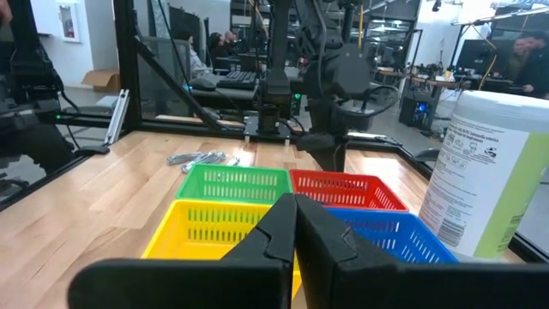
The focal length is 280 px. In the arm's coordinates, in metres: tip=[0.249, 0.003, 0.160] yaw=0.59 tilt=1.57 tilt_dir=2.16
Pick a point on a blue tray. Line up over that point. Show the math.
Blue tray: at (395, 230)
Going straight down, the gripper lands: below the picture
Error right in the picture ~ 0.163 m
Error up in the picture ~ 0.208 m
Picture right, in the arm's axes = (cos(yaw), sin(yaw)) = (cos(0.59), sin(0.59)) = (0.831, 0.556)
Picture up, in the arm's axes = (-sin(yaw), cos(yaw)) = (-0.556, 0.831)
Move = error right * picture right + error up * picture up = 0.163 * (0.831, 0.556) + 0.208 * (-0.556, 0.831) = (0.020, 0.263) m
Goal = tip + move = (0.249, 0.003) + (0.020, 0.263) = (0.269, 0.266) m
Distance to move = sqrt(0.020**2 + 0.263**2) = 0.264 m
Lined up before the move (within 0.02 m)? 0.264 >= 0.02, so no
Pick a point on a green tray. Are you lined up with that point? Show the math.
Green tray: at (214, 183)
Going straight down, the gripper lands: below the picture
Error right in the picture ~ -0.091 m
Error up in the picture ~ 0.309 m
Picture right, in the arm's axes = (cos(yaw), sin(yaw)) = (cos(0.59), sin(0.59)) = (0.831, 0.556)
Picture up, in the arm's axes = (-sin(yaw), cos(yaw)) = (-0.556, 0.831)
Move = error right * picture right + error up * picture up = -0.091 * (0.831, 0.556) + 0.309 * (-0.556, 0.831) = (-0.247, 0.206) m
Goal = tip + move = (0.249, 0.003) + (-0.247, 0.206) = (0.002, 0.209) m
Distance to move = sqrt((-0.247)**2 + 0.206**2) = 0.322 m
Lined up (within 0.02 m)? 0.322 >= 0.02, so no
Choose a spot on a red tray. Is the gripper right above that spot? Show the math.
Red tray: at (344, 190)
Going straight down, the gripper lands: below the picture
Error right in the picture ~ 0.123 m
Error up in the picture ~ 0.321 m
Picture right, in the arm's axes = (cos(yaw), sin(yaw)) = (cos(0.59), sin(0.59)) = (0.831, 0.556)
Picture up, in the arm's axes = (-sin(yaw), cos(yaw)) = (-0.556, 0.831)
Move = error right * picture right + error up * picture up = 0.123 * (0.831, 0.556) + 0.321 * (-0.556, 0.831) = (-0.076, 0.335) m
Goal = tip + move = (0.249, 0.003) + (-0.076, 0.335) = (0.173, 0.338) m
Distance to move = sqrt((-0.076)**2 + 0.335**2) = 0.344 m
Lined up (within 0.02 m)? 0.344 >= 0.02, so no
